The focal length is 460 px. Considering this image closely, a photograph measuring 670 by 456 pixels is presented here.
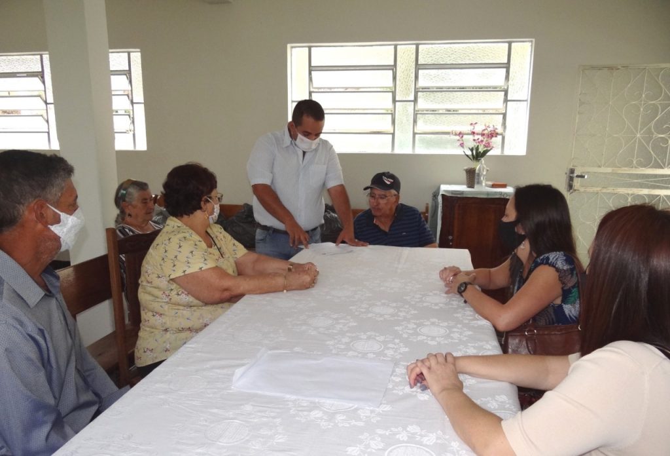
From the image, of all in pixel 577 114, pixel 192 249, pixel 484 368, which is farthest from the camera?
pixel 577 114

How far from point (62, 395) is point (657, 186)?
16.9 ft

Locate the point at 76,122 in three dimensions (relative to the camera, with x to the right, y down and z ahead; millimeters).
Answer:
(-1630, -666, 2883)

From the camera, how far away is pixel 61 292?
5.09 feet

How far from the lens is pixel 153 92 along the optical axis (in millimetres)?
5270

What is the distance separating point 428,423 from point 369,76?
455 centimetres

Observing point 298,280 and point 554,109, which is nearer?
point 298,280

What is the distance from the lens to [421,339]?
1.31 m

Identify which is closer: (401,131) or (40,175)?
(40,175)

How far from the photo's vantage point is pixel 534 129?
4598 mm

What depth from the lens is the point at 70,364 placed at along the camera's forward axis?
4.35 ft

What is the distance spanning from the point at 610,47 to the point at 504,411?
15.1 ft

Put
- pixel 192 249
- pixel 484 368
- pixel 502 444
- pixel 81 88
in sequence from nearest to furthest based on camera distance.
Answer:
pixel 502 444 < pixel 484 368 < pixel 192 249 < pixel 81 88

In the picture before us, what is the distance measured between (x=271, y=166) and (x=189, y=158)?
2882mm

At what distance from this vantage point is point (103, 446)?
0.81 metres

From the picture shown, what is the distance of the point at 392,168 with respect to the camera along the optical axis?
4.96m

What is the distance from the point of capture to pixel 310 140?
277 cm

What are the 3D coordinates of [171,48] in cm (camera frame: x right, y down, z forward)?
(-184, -201, 515)

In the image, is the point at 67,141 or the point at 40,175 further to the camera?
the point at 67,141

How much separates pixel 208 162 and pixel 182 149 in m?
0.34

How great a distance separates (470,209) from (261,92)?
2.59 meters

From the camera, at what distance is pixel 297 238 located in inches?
97.5

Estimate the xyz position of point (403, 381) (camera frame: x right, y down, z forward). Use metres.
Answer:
(0.16, 0.36, 1.06)
